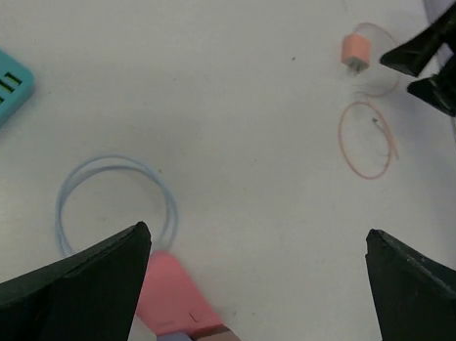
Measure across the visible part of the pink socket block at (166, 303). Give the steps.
True span ≈ 5.4 cm
Edges: (144, 320), (194, 284)
Span in pixels = sqrt((194 - 144)^2 + (320 - 284)^2) = 62 px
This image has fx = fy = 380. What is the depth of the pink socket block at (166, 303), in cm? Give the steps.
Distance from the camera = focal length * true span / span in pixels = 380 * 5.4 / 62 = 33.1 cm
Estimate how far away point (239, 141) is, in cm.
47.5
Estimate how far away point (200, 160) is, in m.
0.442
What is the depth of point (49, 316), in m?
0.084
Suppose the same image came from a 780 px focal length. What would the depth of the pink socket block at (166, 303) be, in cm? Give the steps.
Distance from the camera = focal length * true span / span in pixels = 780 * 5.4 / 62 = 67.9 cm
